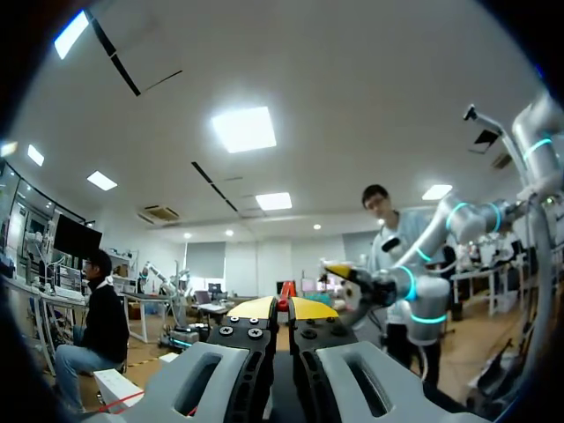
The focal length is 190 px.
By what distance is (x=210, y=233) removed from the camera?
15.754 ft

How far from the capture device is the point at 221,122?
164.2cm

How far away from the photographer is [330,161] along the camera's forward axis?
2483mm

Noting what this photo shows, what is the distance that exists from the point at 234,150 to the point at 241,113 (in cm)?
57.0

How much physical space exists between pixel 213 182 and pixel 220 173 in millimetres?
313

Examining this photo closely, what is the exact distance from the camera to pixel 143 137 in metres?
1.621

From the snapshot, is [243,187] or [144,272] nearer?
[144,272]

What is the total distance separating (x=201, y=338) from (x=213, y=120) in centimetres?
283.9

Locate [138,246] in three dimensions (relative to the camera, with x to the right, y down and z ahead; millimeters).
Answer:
(-4071, 784, 3942)

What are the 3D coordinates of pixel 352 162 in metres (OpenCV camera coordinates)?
(0.950, -0.799, 2.496)

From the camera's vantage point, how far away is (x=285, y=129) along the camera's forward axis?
1.894m

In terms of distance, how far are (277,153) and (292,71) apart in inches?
45.24

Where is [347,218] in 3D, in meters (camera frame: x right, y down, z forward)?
(1.490, 0.025, 4.363)

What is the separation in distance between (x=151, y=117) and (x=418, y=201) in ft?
17.776

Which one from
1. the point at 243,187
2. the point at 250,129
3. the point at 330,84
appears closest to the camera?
the point at 330,84

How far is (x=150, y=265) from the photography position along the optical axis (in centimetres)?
211.9

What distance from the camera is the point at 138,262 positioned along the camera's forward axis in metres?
3.818

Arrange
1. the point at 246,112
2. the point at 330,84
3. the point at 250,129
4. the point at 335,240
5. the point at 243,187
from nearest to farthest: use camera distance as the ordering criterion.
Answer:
the point at 330,84
the point at 246,112
the point at 250,129
the point at 243,187
the point at 335,240

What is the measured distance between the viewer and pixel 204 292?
2.420 metres

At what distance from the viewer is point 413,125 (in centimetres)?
168.6

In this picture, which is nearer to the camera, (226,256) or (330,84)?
(330,84)

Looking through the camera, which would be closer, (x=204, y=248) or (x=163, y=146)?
(x=163, y=146)

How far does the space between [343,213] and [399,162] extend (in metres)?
1.884
